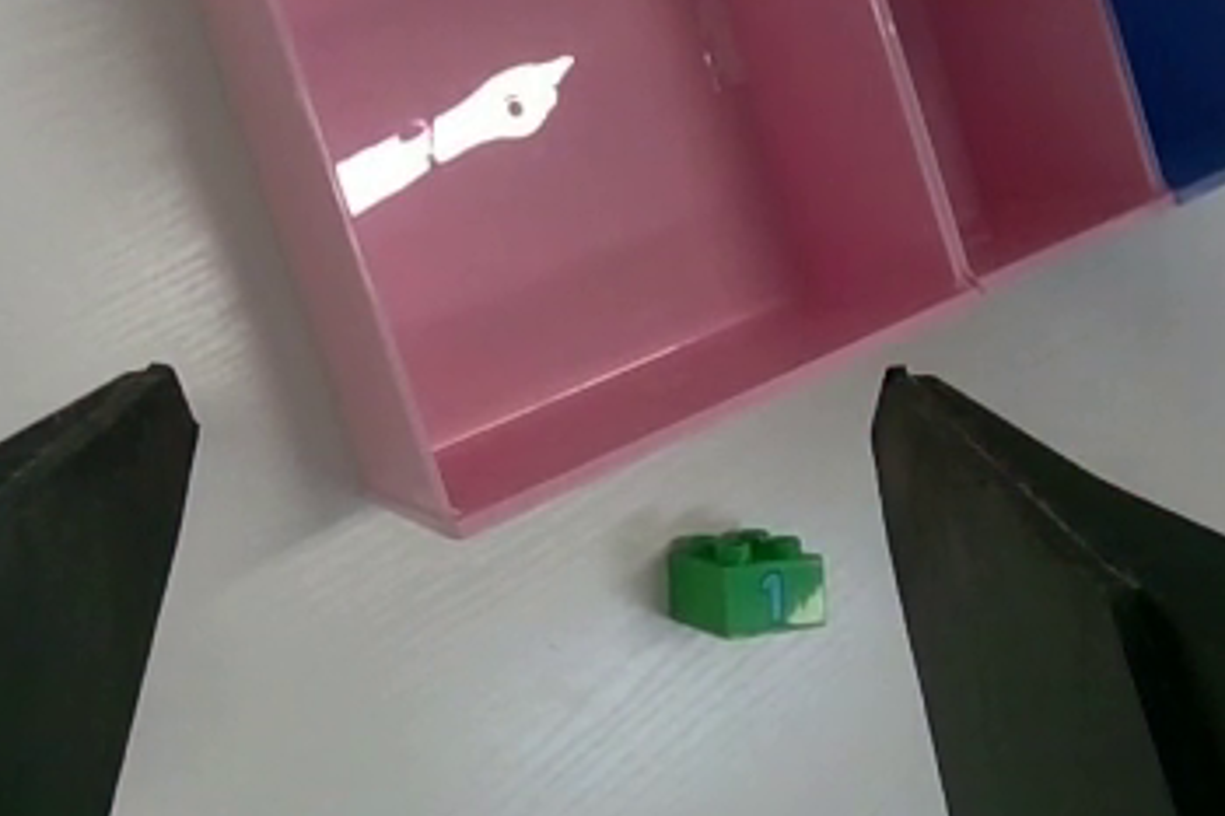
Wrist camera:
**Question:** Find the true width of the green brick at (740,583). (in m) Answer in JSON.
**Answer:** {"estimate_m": 0.030}

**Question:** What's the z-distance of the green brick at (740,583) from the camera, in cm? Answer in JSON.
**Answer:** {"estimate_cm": 36.1}

